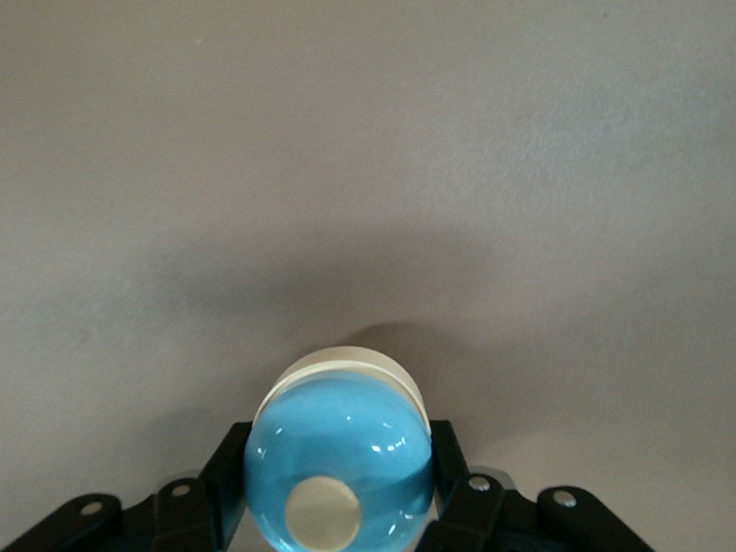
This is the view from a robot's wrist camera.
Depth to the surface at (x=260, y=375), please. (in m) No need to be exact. It's roughly 0.18 m from the lens.
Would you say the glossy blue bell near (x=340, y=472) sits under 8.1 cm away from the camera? No.
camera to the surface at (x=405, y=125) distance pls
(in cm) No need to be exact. The surface at (x=405, y=125) sits about 16 cm away.
